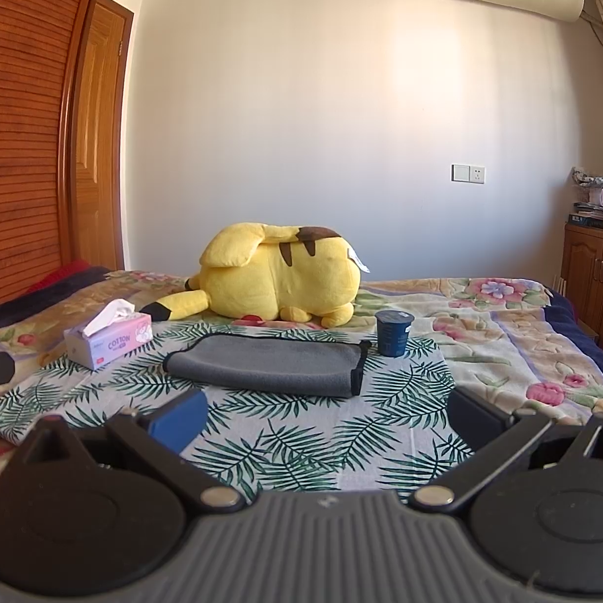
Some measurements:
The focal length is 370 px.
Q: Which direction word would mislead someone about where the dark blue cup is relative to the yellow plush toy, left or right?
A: Left
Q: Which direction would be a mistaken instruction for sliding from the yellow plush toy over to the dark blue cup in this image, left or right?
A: Left
